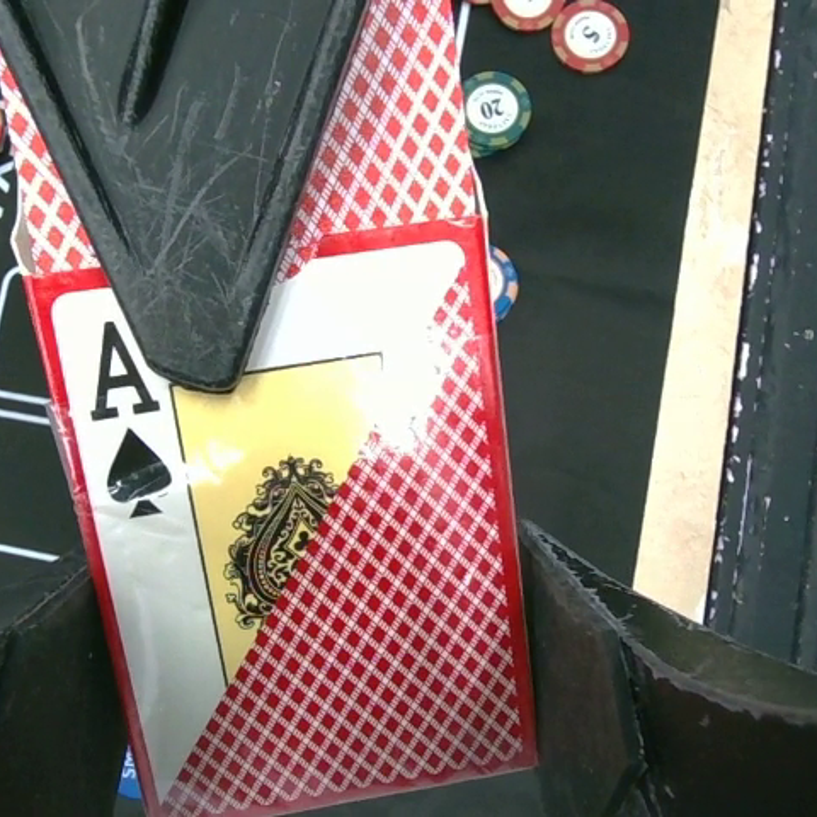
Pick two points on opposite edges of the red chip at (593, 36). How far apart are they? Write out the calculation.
Actual span ≈ 4.0 cm
Edges: (552, 36), (628, 36)
Apparent span = 628 − 552 = 76 px
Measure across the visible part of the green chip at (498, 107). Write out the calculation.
Actual span ≈ 4.1 cm
Edges: (496, 73), (501, 149)
Apparent span = √((501 − 496)² + (149 − 73)²) = 76 px
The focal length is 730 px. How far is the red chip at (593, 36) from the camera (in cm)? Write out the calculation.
Depth = focal length × actual span / apparent span = 730 × 4.0 / 76 = 38.4 cm
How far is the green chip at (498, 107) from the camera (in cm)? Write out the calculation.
Depth = focal length × actual span / apparent span = 730 × 4.1 / 76 = 39.4 cm
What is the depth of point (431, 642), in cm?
11.1
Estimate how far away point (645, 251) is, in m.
0.372
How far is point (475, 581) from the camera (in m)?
0.110
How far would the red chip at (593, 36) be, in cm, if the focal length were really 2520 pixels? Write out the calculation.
Depth = focal length × actual span / apparent span = 2520 × 4.0 / 76 = 132.6 cm
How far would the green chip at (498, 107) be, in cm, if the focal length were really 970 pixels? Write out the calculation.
Depth = focal length × actual span / apparent span = 970 × 4.1 / 76 = 52.3 cm
